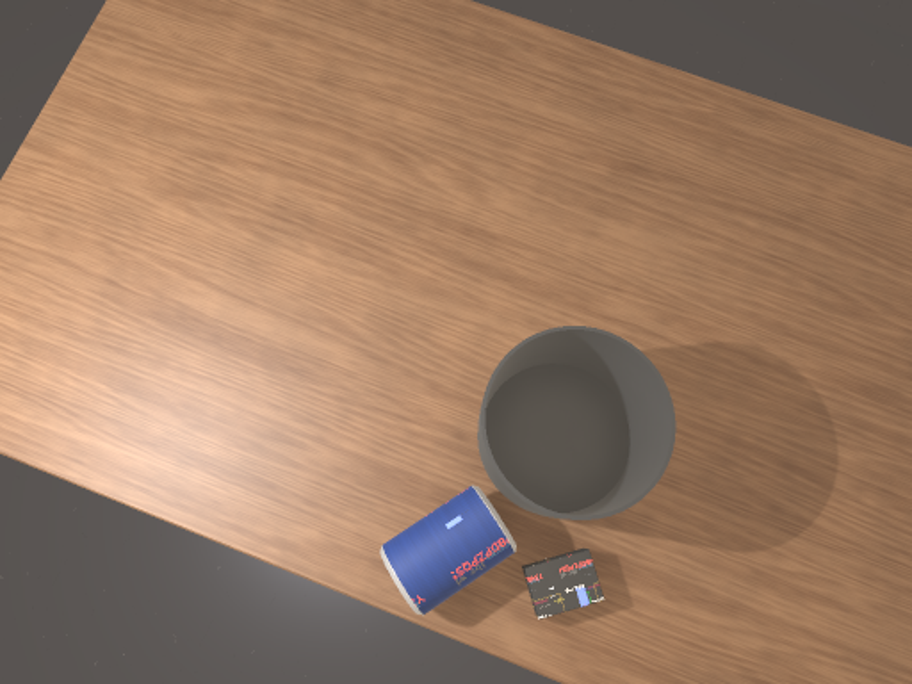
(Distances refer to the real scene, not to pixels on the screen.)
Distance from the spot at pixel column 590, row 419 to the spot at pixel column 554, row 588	17 cm
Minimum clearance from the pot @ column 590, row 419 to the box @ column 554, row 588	3 cm
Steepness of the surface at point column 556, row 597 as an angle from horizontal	0 deg
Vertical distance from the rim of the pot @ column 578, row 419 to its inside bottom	13 cm
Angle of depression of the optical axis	76 deg
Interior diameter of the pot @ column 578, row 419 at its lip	16 cm
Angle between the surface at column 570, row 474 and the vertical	90 deg
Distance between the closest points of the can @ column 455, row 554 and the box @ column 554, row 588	2 cm
